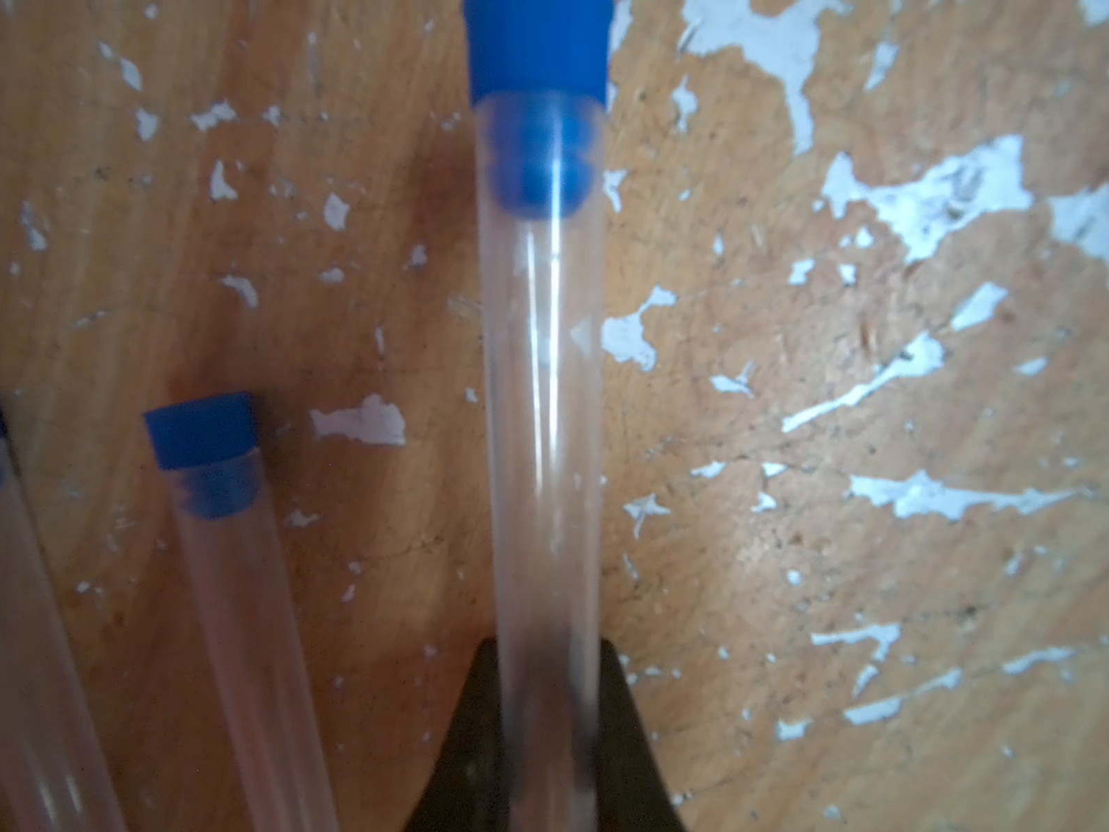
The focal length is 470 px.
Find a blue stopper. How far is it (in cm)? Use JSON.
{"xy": [201, 431], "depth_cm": 8.5}
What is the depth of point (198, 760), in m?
0.110
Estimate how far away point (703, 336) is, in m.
0.083
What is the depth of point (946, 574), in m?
0.087
